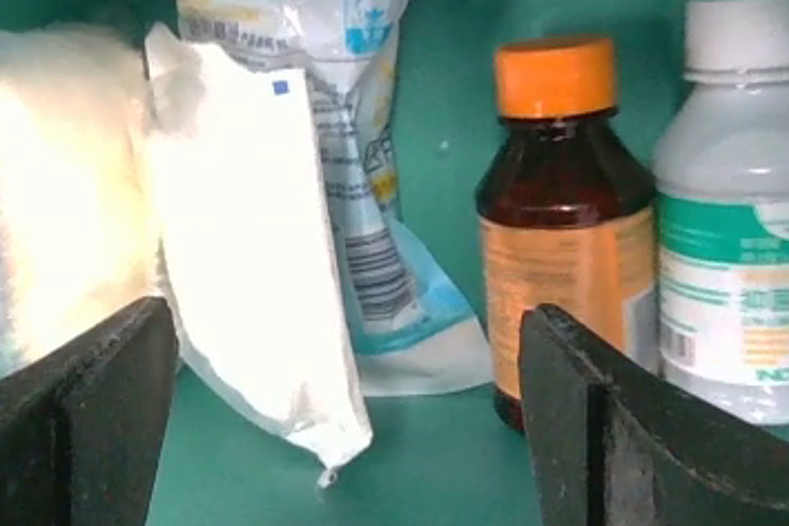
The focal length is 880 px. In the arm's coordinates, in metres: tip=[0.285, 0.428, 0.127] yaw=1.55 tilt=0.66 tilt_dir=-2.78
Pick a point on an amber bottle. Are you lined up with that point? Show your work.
Amber bottle: pixel (565, 195)
Going straight down, the gripper lands at: (475, 166)
Gap right in the picture ≈ 0.029 m
Gap up in the picture ≈ 0.004 m
Picture right, in the arm's axes = (cos(yaw), sin(yaw)) = (cos(1.55), sin(1.55)) = (0.021, 1.000)
Picture up, in the arm's axes = (-sin(yaw), cos(yaw)) = (-1.000, 0.021)
Move = gap right × picture right + gap up × picture up = 0.029 × (0.021, 1.000) + 0.004 × (-1.000, 0.021) = (-0.003, 0.029) m
Target = tip + move = (0.285, 0.428) + (-0.003, 0.029) = (0.282, 0.457) m
Length of the move = √((-0.003)² + 0.029²) = 0.029 m
Lined up (within 0.02 m)? 0.029 ≥ 0.02, so no
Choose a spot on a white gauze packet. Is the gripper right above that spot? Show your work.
White gauze packet: pixel (237, 181)
Going straight down, the gripper lands at: (475, 166)
Gap right in the picture ≈ -0.044 m
Gap up in the picture ≈ 0.007 m
Picture right, in the arm's axes = (cos(yaw), sin(yaw)) = (cos(1.55), sin(1.55)) = (0.021, 1.000)
Picture up, in the arm's axes = (-sin(yaw), cos(yaw)) = (-1.000, 0.021)
Move = gap right × picture right + gap up × picture up = -0.044 × (0.021, 1.000) + 0.007 × (-1.000, 0.021) = (-0.008, -0.044) m
Target = tip + move = (0.285, 0.428) + (-0.008, -0.044) = (0.277, 0.384) m
Length of the move = √((-0.008)² + (-0.044)²) = 0.045 m
Lined up (within 0.02 m)? 0.045 ≥ 0.02, so no
